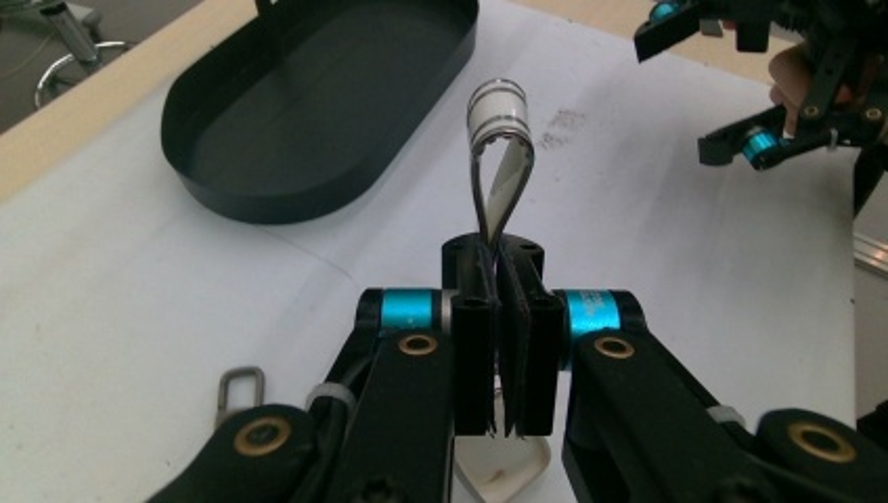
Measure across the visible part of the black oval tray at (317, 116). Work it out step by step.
Physical size ≈ 17.7 cm
Edges: (164, 112), (428, 112)
Apparent size = 428 − 164 = 264 px
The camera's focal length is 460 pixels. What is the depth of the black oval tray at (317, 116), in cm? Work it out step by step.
Depth = focal length × physical size ÷ apparent size = 460 × 17.7 ÷ 264 = 30.8 cm
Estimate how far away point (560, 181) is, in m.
0.32
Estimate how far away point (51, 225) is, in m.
0.28
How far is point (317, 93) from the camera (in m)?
0.35
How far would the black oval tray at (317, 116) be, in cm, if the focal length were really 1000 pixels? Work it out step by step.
Depth = focal length × physical size ÷ apparent size = 1000 × 17.7 ÷ 264 = 67.0 cm
